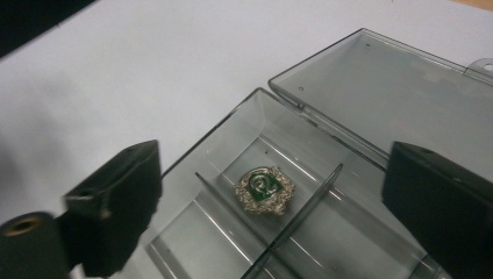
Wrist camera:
line length the lid at (373, 88) to the brooch at (264, 188)	11 cm.
the lid at (373, 88) depth from viewpoint	19 cm.
the brooch at (264, 188) est. width	4 cm.
